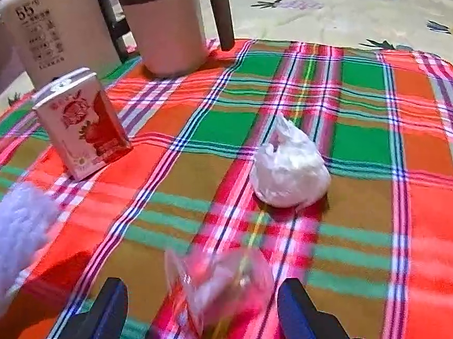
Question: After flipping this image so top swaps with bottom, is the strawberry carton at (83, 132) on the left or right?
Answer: Left

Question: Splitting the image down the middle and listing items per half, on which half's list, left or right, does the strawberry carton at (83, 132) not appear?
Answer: Right

